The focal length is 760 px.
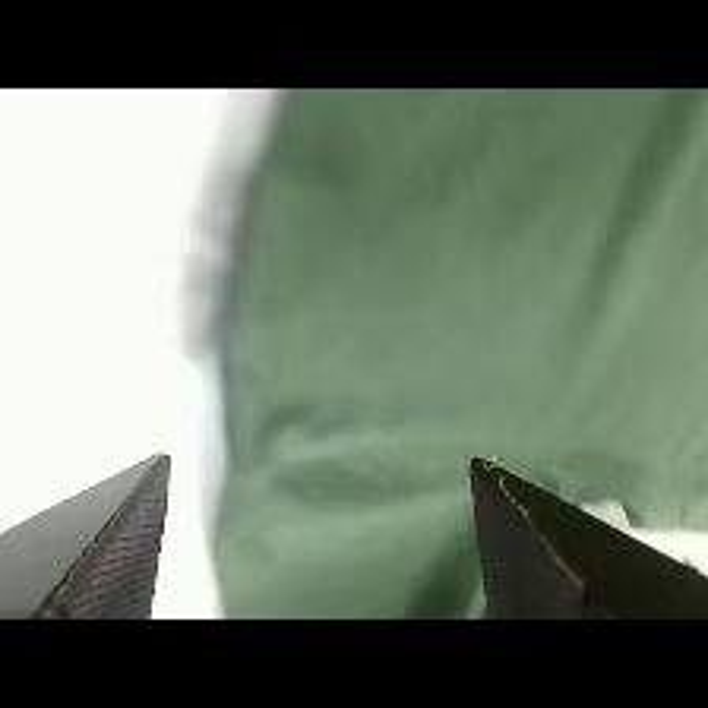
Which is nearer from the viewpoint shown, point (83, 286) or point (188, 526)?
point (83, 286)

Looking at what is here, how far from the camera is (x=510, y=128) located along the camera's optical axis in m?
0.197

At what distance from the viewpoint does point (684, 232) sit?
0.261 m

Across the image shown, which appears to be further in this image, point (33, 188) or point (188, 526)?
point (188, 526)

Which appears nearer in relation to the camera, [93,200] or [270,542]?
[93,200]

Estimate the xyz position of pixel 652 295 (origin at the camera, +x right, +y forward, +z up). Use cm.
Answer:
(11.7, 27.6, 2.6)

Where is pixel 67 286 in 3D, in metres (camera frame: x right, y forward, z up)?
(-0.058, 0.169, 0.018)

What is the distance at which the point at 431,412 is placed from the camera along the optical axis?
0.259 meters

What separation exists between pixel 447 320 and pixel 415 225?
4.1 centimetres

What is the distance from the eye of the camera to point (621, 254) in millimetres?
253

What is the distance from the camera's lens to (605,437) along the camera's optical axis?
0.328 metres

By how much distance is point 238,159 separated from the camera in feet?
0.551

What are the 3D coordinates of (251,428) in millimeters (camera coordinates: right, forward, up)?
(-23, 222, -18)

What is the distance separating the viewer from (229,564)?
0.259 meters

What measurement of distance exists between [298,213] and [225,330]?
36mm

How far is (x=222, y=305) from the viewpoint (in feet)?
0.624

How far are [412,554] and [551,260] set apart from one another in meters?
0.139

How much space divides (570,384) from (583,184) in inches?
3.49

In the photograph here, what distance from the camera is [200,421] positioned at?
211 mm

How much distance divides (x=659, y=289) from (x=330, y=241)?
0.145 m
